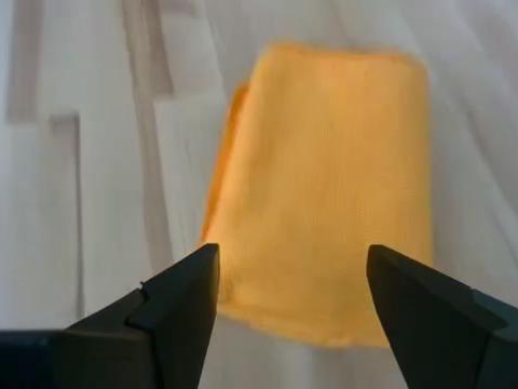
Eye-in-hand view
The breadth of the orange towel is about 104 mm.
